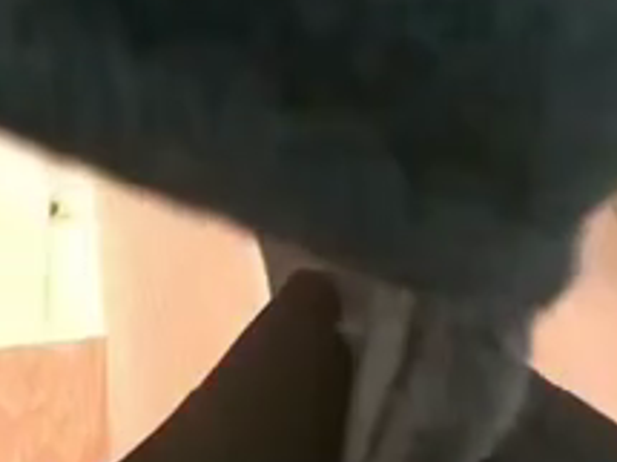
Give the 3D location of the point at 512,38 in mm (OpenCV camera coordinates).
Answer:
(11, -11, 51)

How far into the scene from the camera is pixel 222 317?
0.262m

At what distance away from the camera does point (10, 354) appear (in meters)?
0.248

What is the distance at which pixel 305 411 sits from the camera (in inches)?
2.85

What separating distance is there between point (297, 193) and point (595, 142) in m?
0.017

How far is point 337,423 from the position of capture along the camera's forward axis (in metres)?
0.076

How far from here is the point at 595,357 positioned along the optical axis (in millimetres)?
265

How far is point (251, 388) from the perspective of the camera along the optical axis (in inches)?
2.97

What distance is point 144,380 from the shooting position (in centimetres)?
24.6

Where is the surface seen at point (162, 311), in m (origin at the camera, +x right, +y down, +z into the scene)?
(-0.041, 0.022, 0.262)

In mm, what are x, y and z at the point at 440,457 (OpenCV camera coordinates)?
(9, 16, 69)

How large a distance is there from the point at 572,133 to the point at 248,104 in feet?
0.061

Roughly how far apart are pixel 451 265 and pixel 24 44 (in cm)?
2.8

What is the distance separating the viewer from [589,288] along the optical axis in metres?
0.281

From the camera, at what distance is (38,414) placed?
0.775 ft
